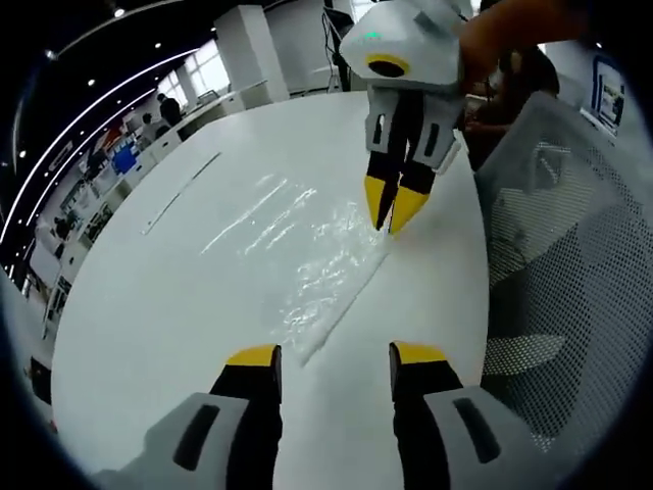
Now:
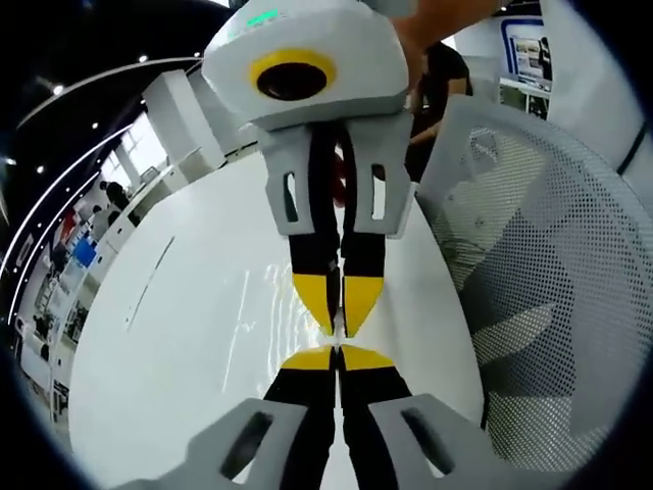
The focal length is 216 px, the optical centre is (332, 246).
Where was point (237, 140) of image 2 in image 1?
[306, 81]
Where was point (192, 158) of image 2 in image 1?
[255, 89]
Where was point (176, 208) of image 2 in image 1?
[228, 128]
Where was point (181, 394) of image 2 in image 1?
[178, 302]
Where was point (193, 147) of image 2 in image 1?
[258, 79]
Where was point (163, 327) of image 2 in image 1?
[183, 233]
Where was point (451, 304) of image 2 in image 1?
[480, 293]
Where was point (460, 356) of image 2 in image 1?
[471, 350]
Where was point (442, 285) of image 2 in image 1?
[477, 270]
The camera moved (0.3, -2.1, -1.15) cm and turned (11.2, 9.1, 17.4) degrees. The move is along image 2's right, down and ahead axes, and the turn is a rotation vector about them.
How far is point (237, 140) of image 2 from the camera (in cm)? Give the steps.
Same point in image 1: (306, 81)
Lens distortion: too large to triangulate
Depth ≈ 378.1 cm
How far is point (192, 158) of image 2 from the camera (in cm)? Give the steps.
Same point in image 1: (255, 89)
Lens distortion: too large to triangulate
Depth ≈ 291.0 cm
